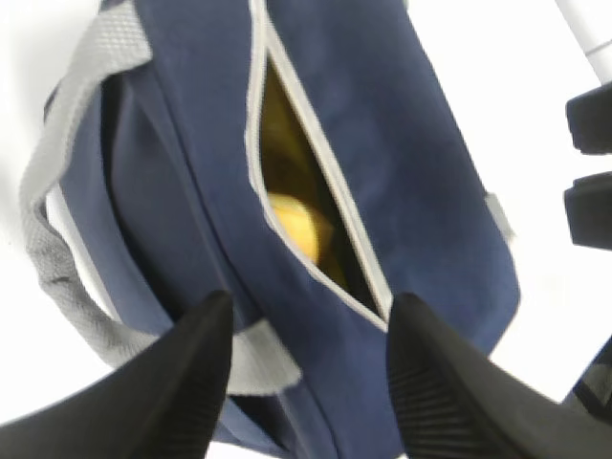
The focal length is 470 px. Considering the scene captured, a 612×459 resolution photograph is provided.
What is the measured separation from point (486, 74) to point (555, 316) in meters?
0.242

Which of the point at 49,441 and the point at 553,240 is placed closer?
the point at 49,441

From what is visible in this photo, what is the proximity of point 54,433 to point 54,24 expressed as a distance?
1.059 feet

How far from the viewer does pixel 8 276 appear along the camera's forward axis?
271 mm

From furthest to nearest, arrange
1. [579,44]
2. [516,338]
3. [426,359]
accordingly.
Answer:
[579,44] → [516,338] → [426,359]

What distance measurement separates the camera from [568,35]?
54.1 cm

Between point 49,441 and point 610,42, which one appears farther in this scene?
point 610,42

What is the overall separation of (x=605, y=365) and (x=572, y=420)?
4.140 ft

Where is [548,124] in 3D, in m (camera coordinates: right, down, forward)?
(0.252, -0.093, 0.493)

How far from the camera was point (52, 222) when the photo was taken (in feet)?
0.938

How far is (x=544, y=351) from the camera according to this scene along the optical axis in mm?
426

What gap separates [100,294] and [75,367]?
0.043 metres

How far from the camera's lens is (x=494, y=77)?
0.475 meters

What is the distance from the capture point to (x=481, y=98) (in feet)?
1.513

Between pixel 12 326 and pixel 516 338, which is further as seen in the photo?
pixel 516 338

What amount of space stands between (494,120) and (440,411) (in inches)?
17.03

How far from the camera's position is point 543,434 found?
0.202 feet

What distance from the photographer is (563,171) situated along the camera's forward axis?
1.597 feet

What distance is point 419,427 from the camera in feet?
0.299

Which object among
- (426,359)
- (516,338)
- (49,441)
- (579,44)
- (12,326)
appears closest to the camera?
(49,441)

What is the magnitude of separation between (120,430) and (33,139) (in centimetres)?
28.1

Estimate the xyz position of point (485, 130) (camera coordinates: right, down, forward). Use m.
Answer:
(0.172, -0.080, 0.453)

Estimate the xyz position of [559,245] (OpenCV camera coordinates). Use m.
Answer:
(0.247, 0.030, 0.462)
